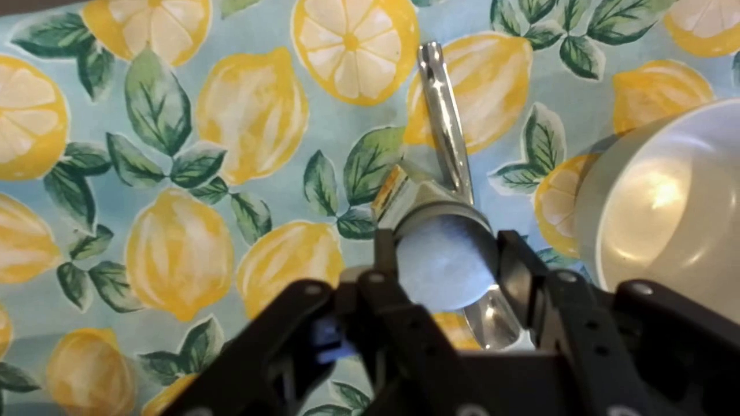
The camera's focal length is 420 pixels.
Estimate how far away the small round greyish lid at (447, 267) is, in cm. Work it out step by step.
True size ≈ 4.0 cm
Edge pixels: (443, 214), (451, 310)
Apparent size = √((451 − 443)² + (310 − 214)²) = 96 px
Distance = focal length × true size ÷ apparent size = 420 × 4.0 ÷ 96 = 17.5 cm
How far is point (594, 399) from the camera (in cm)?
7.3
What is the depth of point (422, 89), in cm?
26.4
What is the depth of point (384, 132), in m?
0.27
